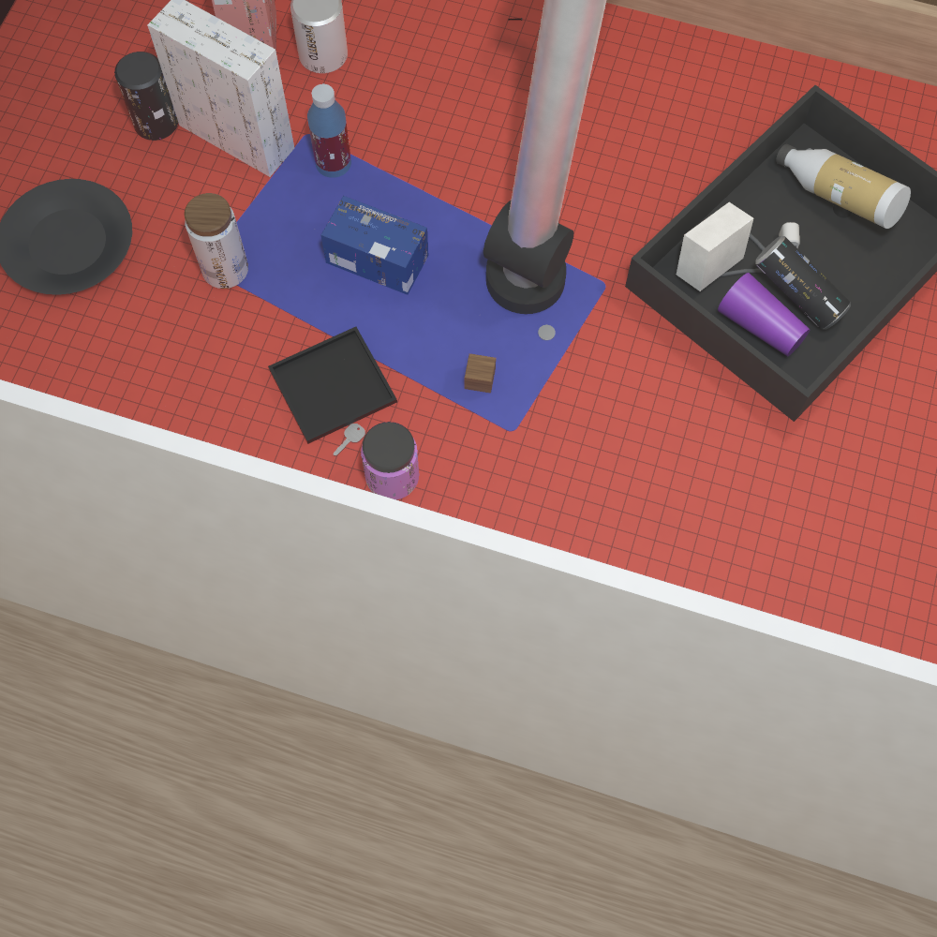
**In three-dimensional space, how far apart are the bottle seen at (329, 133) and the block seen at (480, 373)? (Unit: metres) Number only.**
0.40

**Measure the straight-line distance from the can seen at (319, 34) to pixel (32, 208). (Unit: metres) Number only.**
0.48

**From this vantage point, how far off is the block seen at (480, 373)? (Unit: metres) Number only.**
1.73

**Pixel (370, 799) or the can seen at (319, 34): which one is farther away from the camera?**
pixel (370, 799)

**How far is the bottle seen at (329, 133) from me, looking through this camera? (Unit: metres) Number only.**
1.80

